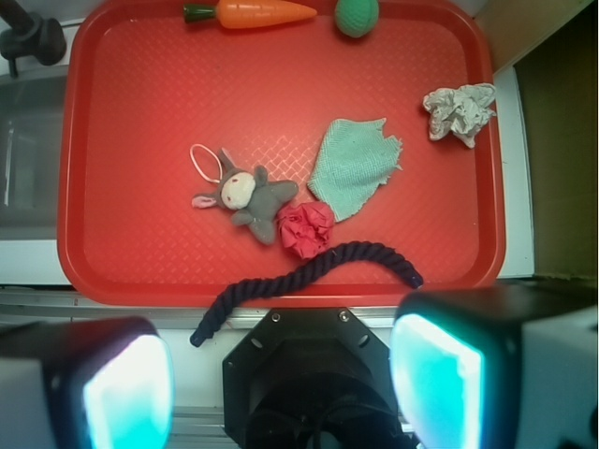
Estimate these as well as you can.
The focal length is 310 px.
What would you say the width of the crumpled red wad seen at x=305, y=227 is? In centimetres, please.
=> 4.5 cm wide.
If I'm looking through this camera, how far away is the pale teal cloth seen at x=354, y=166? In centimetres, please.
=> The depth is 27.1 cm.
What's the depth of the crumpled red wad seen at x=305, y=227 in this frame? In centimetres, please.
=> It's roughly 25.3 cm from the lens.
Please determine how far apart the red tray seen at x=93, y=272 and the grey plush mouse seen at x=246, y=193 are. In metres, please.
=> About 0.166 m apart.
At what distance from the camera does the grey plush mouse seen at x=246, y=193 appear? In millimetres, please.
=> Roughly 254 mm.
